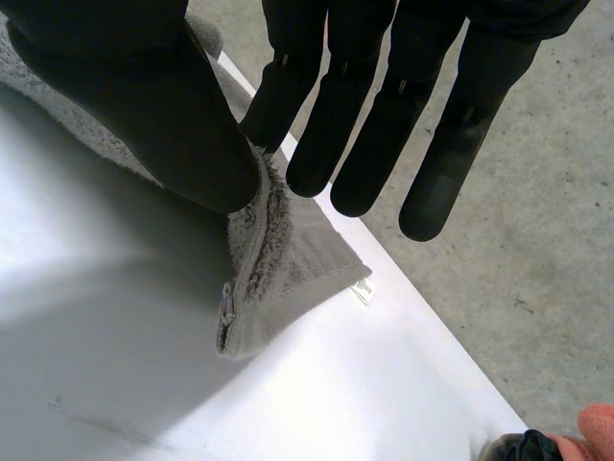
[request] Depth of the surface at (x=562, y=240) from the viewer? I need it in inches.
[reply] Estimated at 20.1 inches.
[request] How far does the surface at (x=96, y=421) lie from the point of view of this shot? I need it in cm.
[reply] About 14.4 centimetres.
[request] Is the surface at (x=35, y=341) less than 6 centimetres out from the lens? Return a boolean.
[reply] False
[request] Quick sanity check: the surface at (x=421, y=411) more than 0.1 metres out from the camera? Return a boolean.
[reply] True
